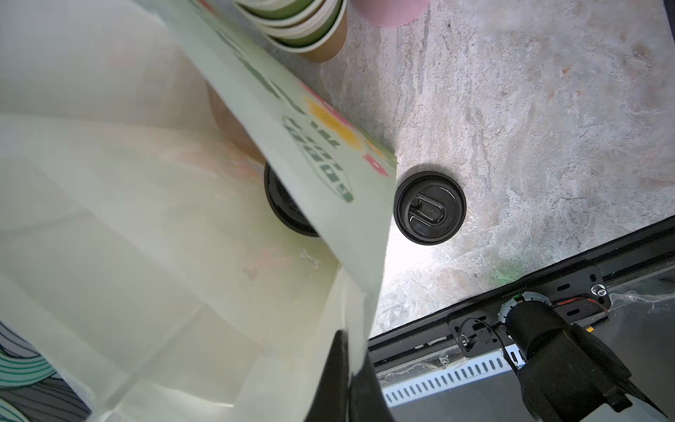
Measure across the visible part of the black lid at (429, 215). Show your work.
Actual size ≈ 8.6 cm
Endpoints: (429, 171), (429, 244)
Size in pixels = 244 - 171 = 73 px
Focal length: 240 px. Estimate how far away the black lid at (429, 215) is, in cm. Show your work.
Distance = focal length * actual size / size in pixels = 240 * 8.6 / 73 = 28.3 cm
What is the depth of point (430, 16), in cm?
26.6
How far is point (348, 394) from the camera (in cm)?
6.5
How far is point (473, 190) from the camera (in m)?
0.307
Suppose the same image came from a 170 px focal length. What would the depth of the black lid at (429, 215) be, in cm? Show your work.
Distance = focal length * actual size / size in pixels = 170 * 8.6 / 73 = 20.0 cm
